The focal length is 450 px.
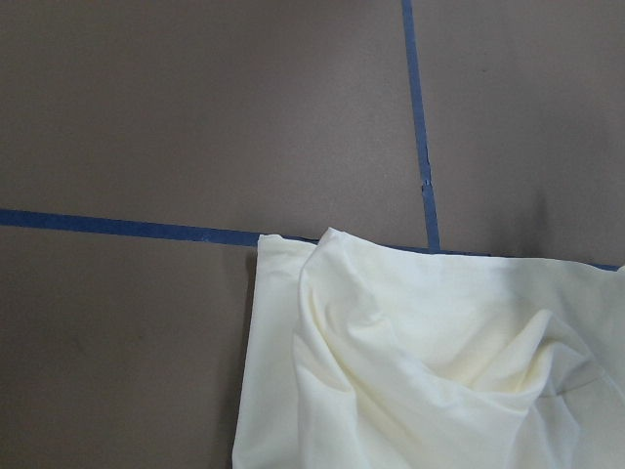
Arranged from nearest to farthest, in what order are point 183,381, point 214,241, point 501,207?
point 183,381, point 214,241, point 501,207

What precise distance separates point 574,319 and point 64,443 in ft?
1.149

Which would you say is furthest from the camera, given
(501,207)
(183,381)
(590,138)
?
(590,138)

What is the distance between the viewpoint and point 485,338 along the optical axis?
320 millimetres

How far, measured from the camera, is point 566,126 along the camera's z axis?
425mm

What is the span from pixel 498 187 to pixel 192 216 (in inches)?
9.75

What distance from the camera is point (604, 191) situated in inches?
16.13

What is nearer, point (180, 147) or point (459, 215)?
point (180, 147)

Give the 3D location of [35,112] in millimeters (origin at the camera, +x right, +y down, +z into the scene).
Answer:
(-180, -81, 294)

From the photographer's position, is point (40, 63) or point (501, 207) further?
point (501, 207)

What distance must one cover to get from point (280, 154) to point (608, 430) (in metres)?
0.307

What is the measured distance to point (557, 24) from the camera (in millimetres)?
475

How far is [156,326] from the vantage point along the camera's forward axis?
0.269m

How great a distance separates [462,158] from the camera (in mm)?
378

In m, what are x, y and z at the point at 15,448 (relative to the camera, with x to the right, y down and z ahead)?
(-0.153, 0.109, 0.231)

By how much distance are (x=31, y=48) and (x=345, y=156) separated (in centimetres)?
23.0

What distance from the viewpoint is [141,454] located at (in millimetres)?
245

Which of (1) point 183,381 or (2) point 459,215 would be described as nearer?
(1) point 183,381

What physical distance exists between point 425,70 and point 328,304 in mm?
241

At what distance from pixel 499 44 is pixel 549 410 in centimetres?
33.3

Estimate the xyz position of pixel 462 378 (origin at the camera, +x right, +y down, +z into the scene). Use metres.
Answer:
(0.100, 0.095, 0.304)

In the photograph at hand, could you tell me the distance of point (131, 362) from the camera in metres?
0.259

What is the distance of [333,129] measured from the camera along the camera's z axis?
353mm
